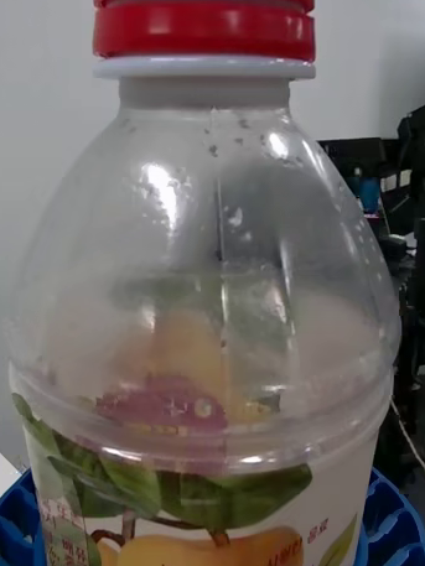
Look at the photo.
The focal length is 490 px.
**How much farther away does the spot at (367, 89) sit than the spot at (55, 58), in cm?**
119

**Please tell me the depth of the spot at (39, 138) as seen from the camera. Answer in cm.**
137

**From this vantage point, how far off is the spot at (48, 79), in cm?**
135

**Depth reading at the spot at (6, 0), in cm?**
123

**How far is the spot at (39, 94) from where the picture was taken, in cm?**
134

**Please tell me the depth of the spot at (73, 93) as seen from the camera. Answer in cm.**
142

